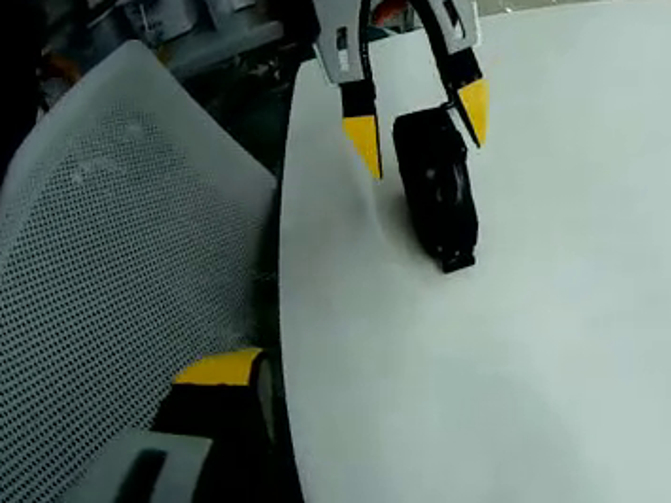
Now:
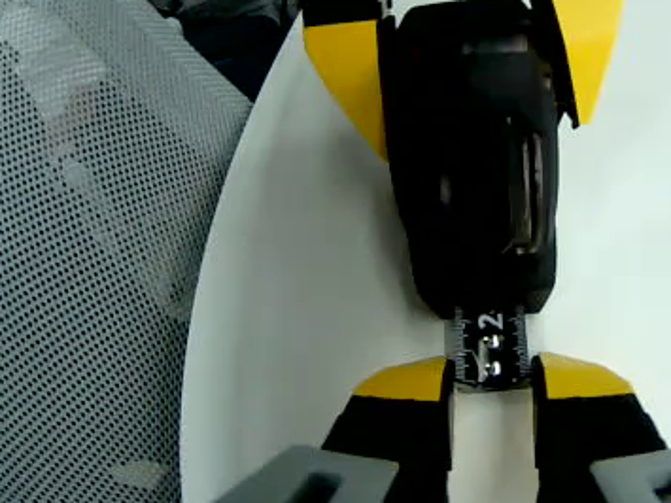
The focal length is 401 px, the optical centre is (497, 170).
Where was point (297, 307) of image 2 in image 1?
[350, 273]
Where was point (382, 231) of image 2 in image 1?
[389, 229]
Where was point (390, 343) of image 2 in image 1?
[405, 276]
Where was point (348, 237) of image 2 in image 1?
[370, 235]
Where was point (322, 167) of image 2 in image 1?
[344, 206]
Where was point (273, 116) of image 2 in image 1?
[300, 184]
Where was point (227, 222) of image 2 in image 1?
[290, 244]
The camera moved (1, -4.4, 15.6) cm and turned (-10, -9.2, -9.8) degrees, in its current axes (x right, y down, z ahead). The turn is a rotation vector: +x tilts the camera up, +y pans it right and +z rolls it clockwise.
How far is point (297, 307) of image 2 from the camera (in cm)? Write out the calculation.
Match in image 1: (350, 273)
Lens distortion: too large to triangulate
Estimated depth: about 13.9 cm
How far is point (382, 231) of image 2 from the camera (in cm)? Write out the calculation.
Match in image 1: (389, 229)
Lens distortion: small
Corrected for the turn = (389, 229) rotated by (10, 9.2, 9.8) degrees = (454, 145)
Parallax in y = 145 - 231 = -86 px
Pixels from centre = 145 - 170 = -25 px
Depth = (focal length * move down - pixels from centre * move ahead) / parallax = (401 * (-4.4) - (-25) * 15.6) / (-86) = (-1764.4 - (-390)) / (-86) = -1374.4 / (-86) = 16.0 cm
